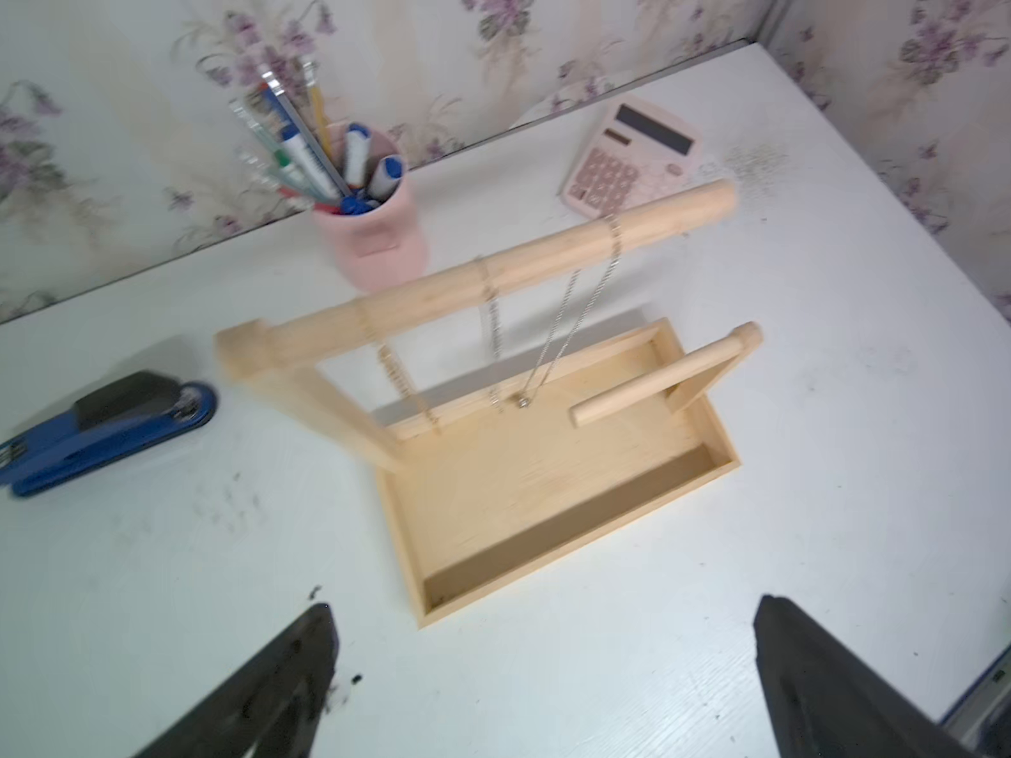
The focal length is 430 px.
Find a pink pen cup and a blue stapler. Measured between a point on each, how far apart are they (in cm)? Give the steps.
Pink pen cup: pixel (378, 243), depth: about 37.3 cm
Blue stapler: pixel (144, 408), depth: about 34.3 cm
Offset in the image plane: about 21.9 cm
Depth offset = 37.3 - 34.3 = 3.0 cm
Straight-line distance = sqrt(offset in the image plane^2 + depth offset^2) = sqrt(21.9^2 + 3.0^2) = 22.1 cm
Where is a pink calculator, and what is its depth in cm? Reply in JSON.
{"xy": [638, 158], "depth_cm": 50.8}
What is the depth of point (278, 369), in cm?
16.5
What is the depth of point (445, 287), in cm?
18.1
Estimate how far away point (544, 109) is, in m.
0.565
